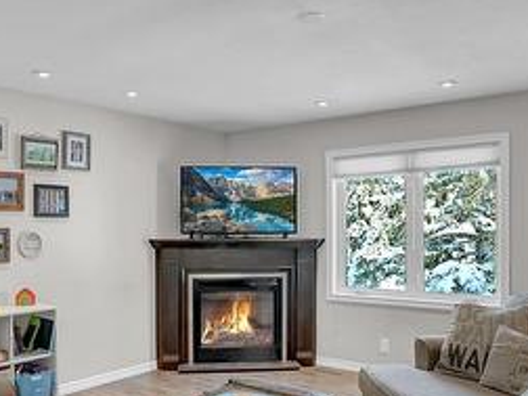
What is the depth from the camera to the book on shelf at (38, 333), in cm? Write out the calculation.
Edge pixels: (34, 314), (34, 351)
Physical size across the view ≈ 28.0 cm
Size in the image = 351 - 314 = 37 px
Focal length ≈ 520 px
Distance = focal length · physical size / size in the image = 520 · 28.0 / 37 = 393.5 cm
